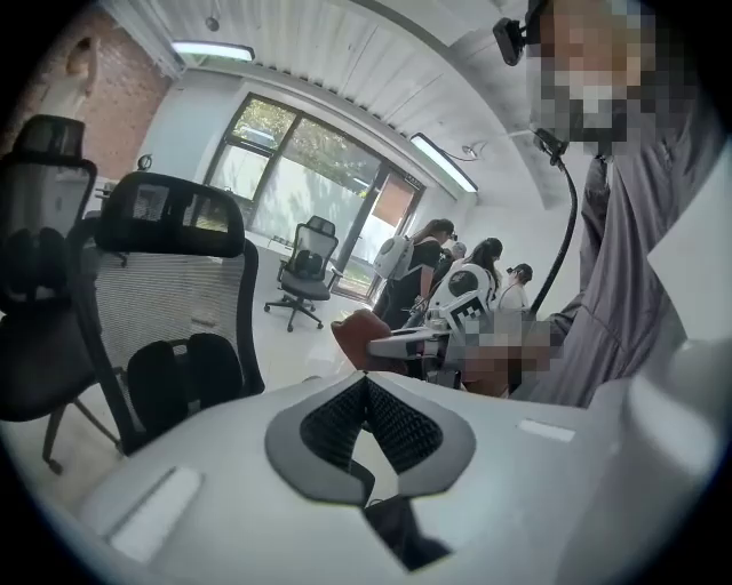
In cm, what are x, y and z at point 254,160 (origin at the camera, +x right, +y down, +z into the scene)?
(-172.1, -194.5, 202.2)

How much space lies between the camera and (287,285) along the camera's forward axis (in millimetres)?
1544

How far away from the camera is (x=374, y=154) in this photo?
8.362ft

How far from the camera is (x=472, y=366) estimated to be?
222 millimetres

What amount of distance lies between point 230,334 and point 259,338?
105.6 cm

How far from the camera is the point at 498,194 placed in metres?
2.368

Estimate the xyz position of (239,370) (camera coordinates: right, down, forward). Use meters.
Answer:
(-0.384, 0.255, 0.424)

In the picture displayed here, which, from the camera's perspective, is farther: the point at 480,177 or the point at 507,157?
the point at 480,177

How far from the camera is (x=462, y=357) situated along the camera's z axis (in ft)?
0.712

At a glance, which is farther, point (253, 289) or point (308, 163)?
point (308, 163)

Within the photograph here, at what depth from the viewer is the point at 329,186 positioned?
2.566 meters

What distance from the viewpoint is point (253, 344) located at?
1.543 feet

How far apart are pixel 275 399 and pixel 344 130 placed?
11.082 ft

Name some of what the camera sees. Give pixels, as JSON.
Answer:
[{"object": "mesh backrest", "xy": [172, 297]}]

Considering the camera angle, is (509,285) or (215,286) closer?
(215,286)

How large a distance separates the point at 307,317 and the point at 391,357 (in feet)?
6.354

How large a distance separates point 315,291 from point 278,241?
4.950 ft

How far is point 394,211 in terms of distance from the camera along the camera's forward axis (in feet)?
10.045
